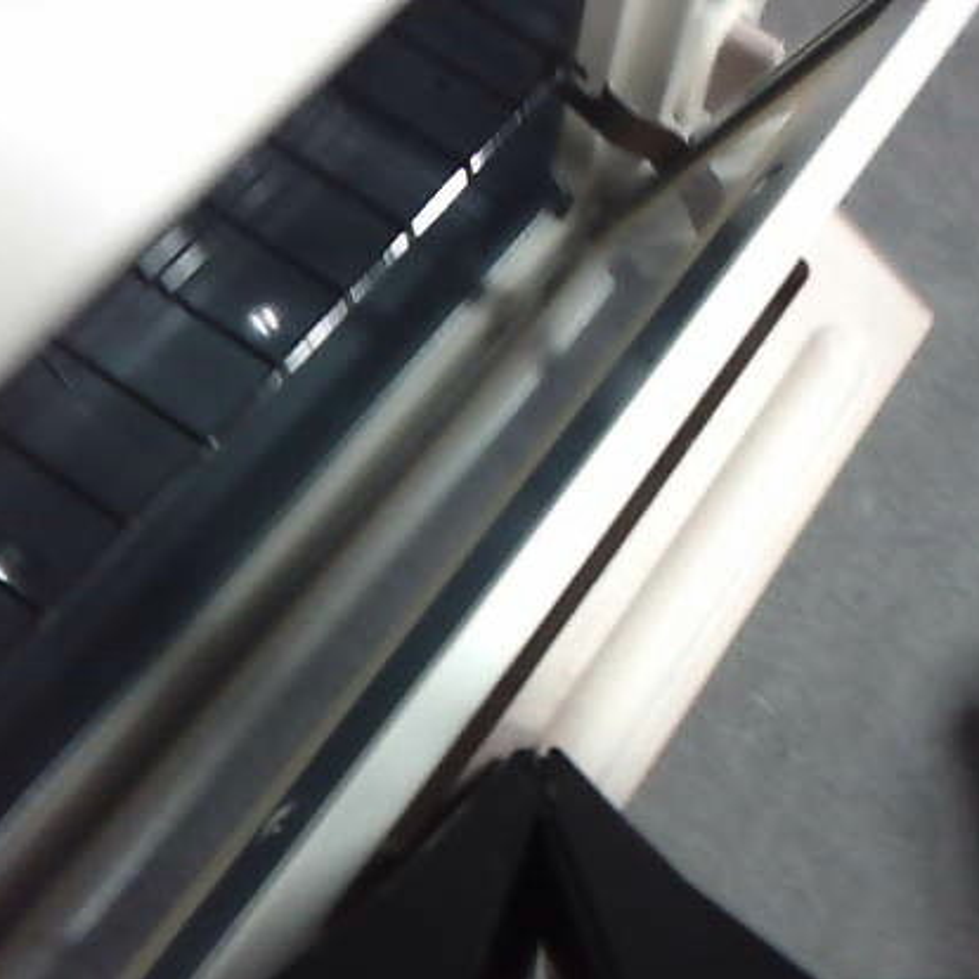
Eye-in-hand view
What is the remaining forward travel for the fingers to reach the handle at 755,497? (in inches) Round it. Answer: 2
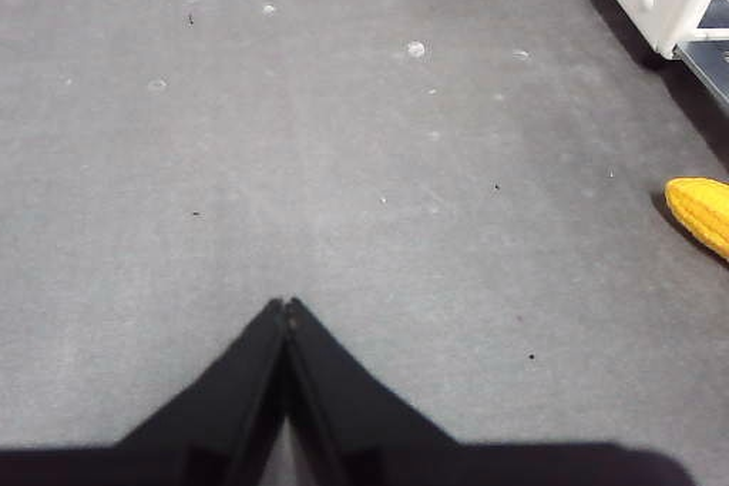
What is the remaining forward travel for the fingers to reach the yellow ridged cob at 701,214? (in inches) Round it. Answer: 11
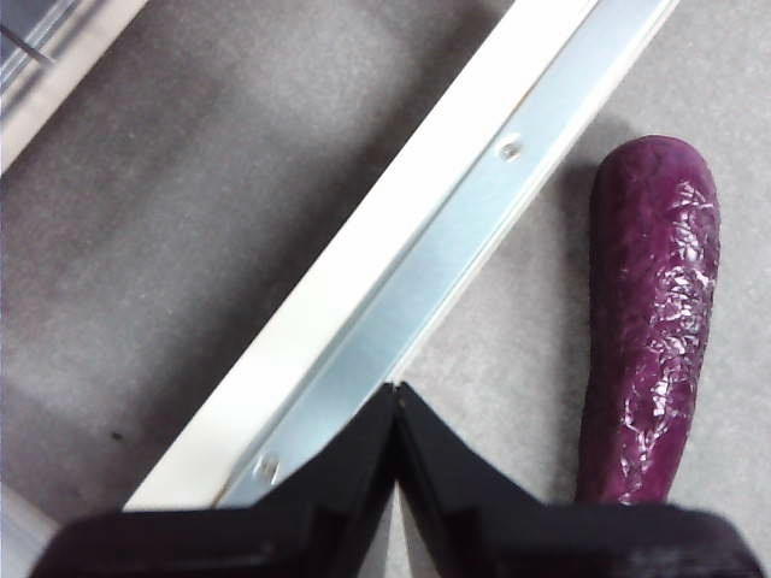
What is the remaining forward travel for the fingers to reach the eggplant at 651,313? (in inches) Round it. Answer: 3
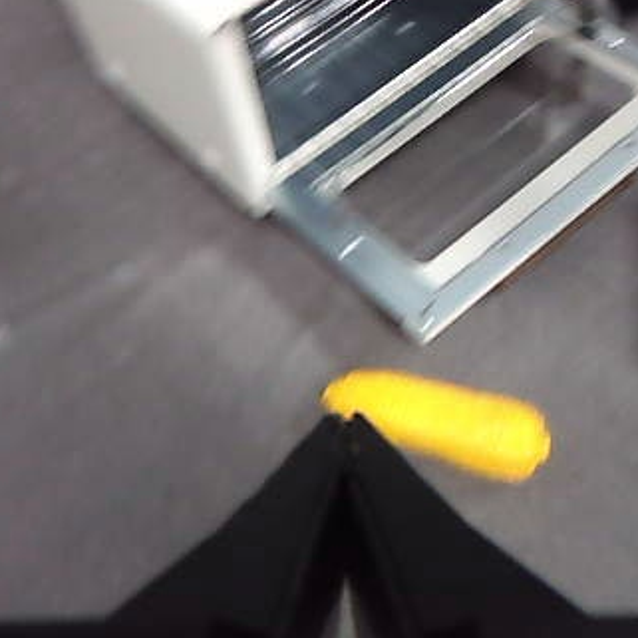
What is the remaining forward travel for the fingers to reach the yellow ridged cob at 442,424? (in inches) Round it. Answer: 14
